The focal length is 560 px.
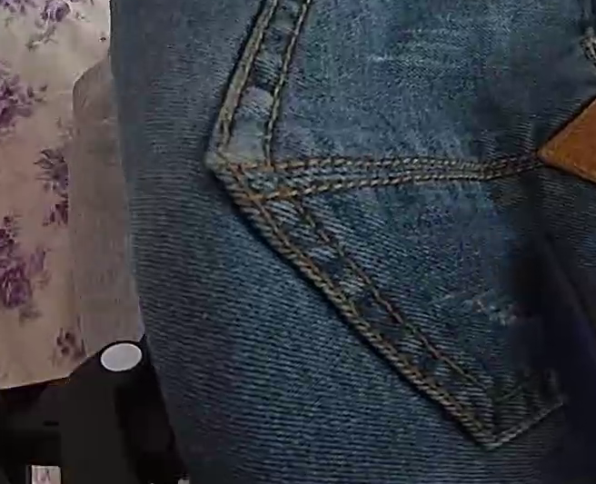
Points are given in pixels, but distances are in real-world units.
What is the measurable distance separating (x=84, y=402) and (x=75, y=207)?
162 millimetres

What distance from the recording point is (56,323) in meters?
0.272

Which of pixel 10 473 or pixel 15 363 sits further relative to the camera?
pixel 15 363

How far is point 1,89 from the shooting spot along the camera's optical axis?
0.957 feet

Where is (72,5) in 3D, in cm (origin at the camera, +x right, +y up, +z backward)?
(-15.2, 14.1, -31.7)

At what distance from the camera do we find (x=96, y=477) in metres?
0.065

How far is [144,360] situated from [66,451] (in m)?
0.023

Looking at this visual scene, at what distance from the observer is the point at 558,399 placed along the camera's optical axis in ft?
0.304

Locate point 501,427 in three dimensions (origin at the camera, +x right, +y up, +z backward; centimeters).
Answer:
(3.3, -3.3, -8.8)

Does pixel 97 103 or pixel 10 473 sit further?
pixel 97 103

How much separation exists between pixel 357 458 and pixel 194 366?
0.088 feet

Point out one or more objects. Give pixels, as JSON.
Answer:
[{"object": "folded blue jeans", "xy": [401, 242]}]

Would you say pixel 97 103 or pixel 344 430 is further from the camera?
pixel 97 103

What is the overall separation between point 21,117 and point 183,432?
27.7 centimetres

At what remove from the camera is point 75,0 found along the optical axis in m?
0.319

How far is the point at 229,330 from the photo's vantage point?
0.079 m

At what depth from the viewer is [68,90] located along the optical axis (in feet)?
1.013

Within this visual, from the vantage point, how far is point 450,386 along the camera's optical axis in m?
0.087
